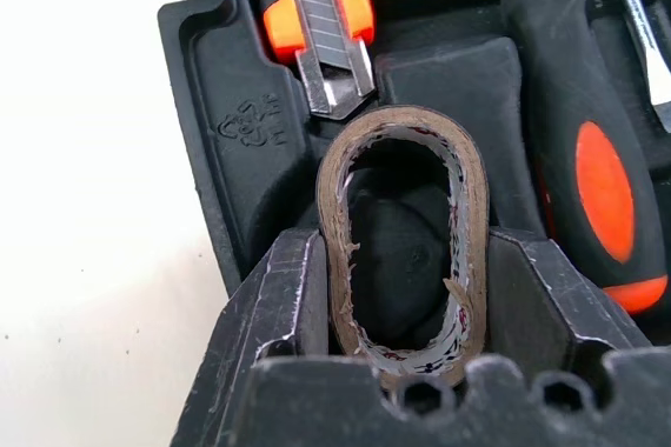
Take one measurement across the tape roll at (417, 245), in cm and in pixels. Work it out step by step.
Actual size ≈ 3.2 cm
Opposite edges: (328, 252), (486, 240)
Apparent size = √((486 - 328)² + (252 - 240)²) = 158 px
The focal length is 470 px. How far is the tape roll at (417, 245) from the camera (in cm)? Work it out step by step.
Depth = focal length × actual size / apparent size = 470 × 3.2 / 158 = 9.5 cm
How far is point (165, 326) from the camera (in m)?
0.120
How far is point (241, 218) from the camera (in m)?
0.108
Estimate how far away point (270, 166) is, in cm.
10.9
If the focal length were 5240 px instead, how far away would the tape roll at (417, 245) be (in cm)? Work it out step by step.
Depth = focal length × actual size / apparent size = 5240 × 3.2 / 158 = 106.1 cm
